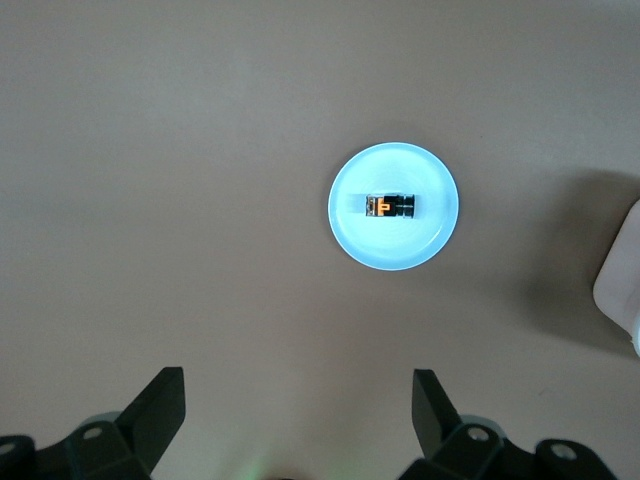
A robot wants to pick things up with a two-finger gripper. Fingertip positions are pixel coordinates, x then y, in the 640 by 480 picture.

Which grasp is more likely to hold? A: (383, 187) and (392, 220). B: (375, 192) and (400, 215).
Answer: A

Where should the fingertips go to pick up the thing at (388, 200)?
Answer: [[388, 219], [390, 187]]

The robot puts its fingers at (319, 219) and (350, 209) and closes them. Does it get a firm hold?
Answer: Yes

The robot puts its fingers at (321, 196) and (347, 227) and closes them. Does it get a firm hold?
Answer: No

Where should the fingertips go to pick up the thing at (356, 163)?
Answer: [[314, 217], [354, 207]]

